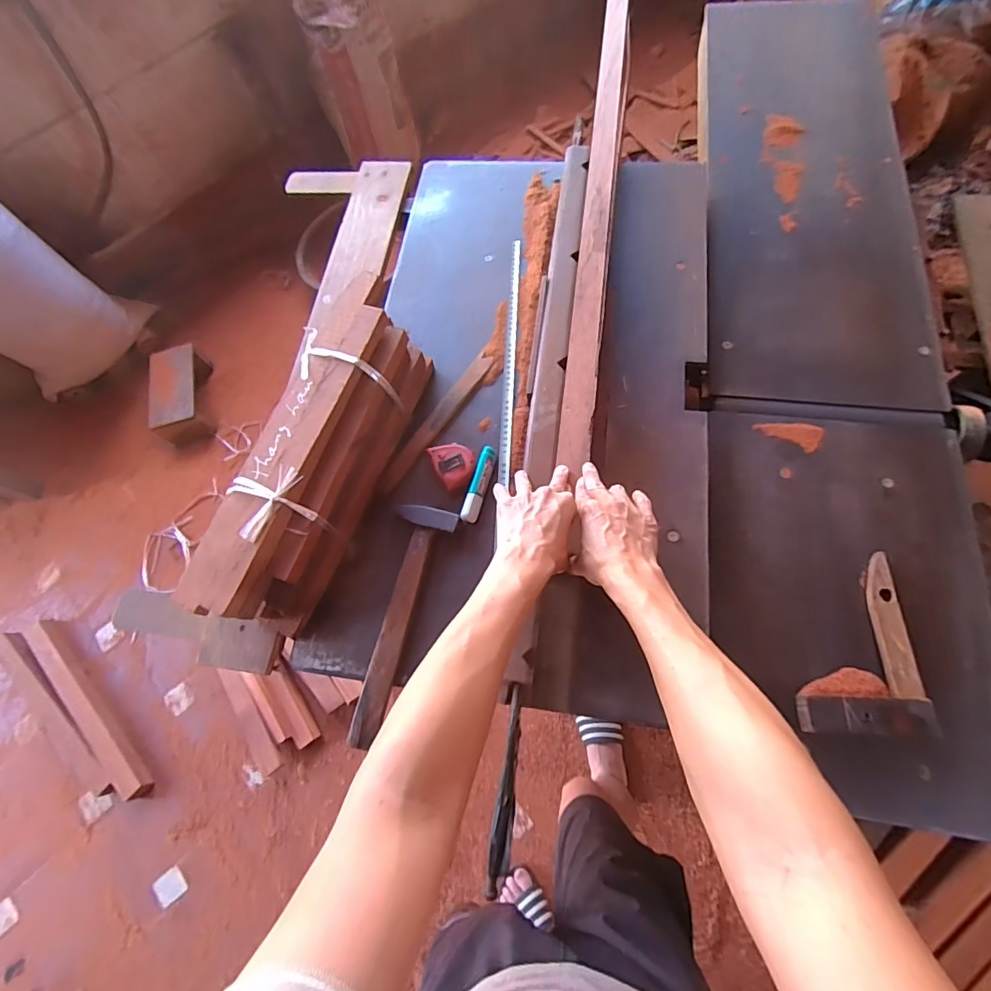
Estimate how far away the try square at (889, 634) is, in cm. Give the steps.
Edge pixels: (876, 552), (876, 737)
True size across the view ≈ 21.8 cm
Size in pixels = 737 - 552 = 185 px
Focal length ≈ 490 px
Distance = focal length × true size / size in pixels = 490 × 21.8 / 185 = 57.7 cm
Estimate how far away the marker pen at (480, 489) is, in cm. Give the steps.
Edge pixels: (492, 448), (466, 523)
True size across the view ≈ 10.7 cm
Size in pixels = √((492 - 466)² + (523 - 448)²) = 79 px
Distance = focal length × true size / size in pixels = 490 × 10.7 / 79 = 66.4 cm
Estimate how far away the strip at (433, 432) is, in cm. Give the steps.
Edge pixels: (492, 357), (377, 494)
True size across the view ≈ 25.8 cm
Size in pixels = √((492 - 377)² + (494 - 357)²) = 179 px
Distance = focal length × true size / size in pixels = 490 × 25.8 / 179 = 70.6 cm
